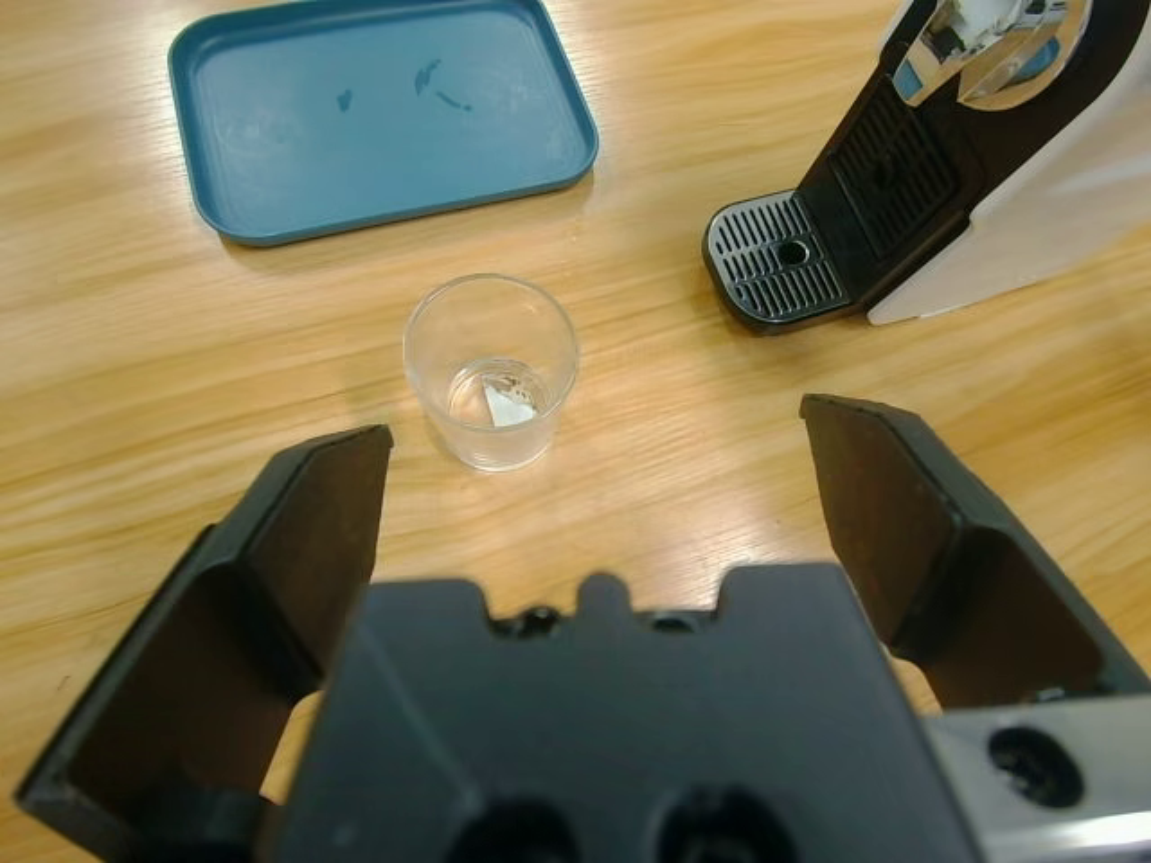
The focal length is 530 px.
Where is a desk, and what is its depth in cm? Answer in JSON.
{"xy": [162, 358], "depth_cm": 28.1}
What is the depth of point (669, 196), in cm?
35.3
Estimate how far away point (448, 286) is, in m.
0.226
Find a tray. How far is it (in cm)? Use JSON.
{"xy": [380, 108], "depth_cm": 33.4}
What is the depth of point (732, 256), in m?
0.317
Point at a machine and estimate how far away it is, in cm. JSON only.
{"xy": [972, 160], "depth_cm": 22.8}
